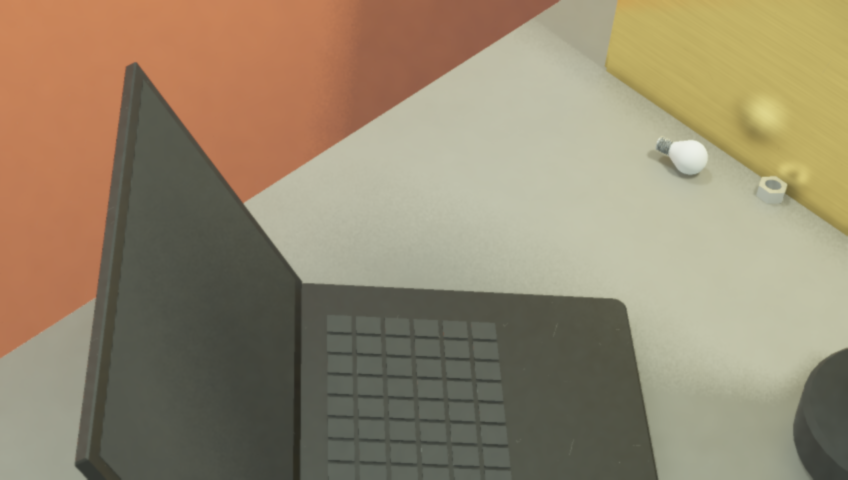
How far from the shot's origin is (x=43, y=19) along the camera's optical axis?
56.54 inches

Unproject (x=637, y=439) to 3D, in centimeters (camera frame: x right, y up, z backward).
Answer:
(13.3, -12.5, -121.2)

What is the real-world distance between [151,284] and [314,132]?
771mm

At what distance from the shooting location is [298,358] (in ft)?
4.040

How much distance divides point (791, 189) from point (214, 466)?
570 mm

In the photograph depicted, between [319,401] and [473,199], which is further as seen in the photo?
[473,199]

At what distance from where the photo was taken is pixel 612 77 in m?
1.538

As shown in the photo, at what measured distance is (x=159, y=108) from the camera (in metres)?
1.178

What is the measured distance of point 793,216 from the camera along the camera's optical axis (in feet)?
4.672

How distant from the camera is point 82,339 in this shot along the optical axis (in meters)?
1.245

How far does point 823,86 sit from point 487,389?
349 millimetres

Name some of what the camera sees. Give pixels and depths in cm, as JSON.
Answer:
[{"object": "nut", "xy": [771, 190], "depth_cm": 142.8}]

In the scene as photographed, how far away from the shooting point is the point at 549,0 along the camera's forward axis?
208.7 cm

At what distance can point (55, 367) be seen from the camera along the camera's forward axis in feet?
4.014

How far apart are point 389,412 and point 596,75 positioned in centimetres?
43.8

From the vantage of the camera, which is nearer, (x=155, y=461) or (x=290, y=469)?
(x=155, y=461)

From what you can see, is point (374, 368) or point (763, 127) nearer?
point (374, 368)

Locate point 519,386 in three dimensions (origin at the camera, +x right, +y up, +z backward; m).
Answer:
(0.061, -0.093, -1.237)
